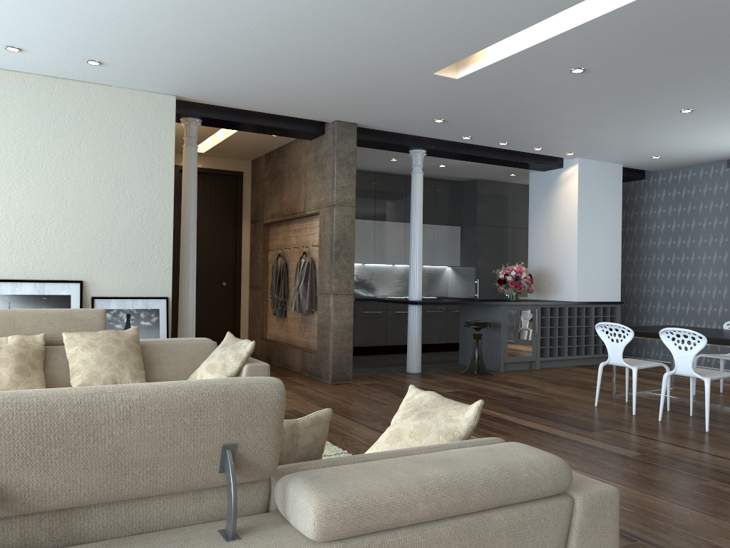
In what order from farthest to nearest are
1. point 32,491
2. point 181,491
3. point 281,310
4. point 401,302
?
1. point 281,310
2. point 401,302
3. point 181,491
4. point 32,491

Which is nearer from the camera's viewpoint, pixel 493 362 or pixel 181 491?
pixel 181 491

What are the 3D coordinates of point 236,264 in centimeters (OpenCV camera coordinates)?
(-197, -15, 966)

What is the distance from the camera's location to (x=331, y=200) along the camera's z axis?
23.7ft

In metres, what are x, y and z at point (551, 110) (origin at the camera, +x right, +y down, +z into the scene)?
(1.95, -1.71, 6.63)

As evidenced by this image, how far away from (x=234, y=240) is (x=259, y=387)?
840 centimetres

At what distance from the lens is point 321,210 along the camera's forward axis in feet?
24.5

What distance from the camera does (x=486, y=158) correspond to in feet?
28.5

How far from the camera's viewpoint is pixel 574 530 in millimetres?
1790

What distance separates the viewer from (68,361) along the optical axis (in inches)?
169

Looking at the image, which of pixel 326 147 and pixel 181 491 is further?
pixel 326 147

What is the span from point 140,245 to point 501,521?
17.2 feet

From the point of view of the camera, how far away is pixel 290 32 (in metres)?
4.64

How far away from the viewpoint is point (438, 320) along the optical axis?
1063 centimetres

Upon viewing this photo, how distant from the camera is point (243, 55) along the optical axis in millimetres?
5140

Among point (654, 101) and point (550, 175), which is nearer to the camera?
point (654, 101)

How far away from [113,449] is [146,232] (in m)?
5.14

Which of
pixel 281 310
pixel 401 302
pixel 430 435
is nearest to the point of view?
pixel 430 435

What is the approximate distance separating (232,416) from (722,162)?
31.3 feet

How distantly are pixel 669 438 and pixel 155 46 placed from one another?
16.6 feet

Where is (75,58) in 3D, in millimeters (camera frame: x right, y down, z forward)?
(-2421, -1800, 5295)

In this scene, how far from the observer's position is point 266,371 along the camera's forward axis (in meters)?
4.45

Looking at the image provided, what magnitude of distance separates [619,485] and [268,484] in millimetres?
2838
